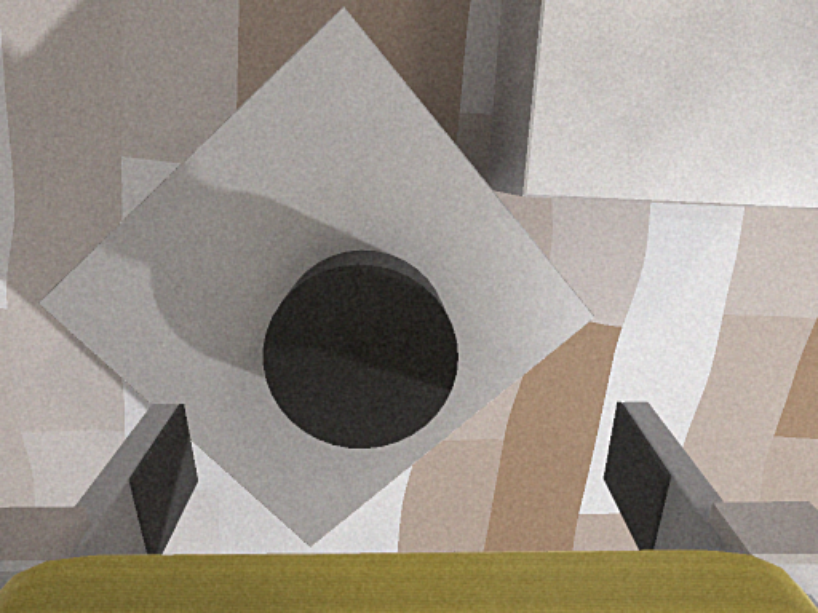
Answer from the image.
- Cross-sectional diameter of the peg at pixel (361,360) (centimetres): 5
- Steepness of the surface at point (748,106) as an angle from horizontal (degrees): 0
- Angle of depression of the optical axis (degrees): 75
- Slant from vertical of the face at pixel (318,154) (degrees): 90
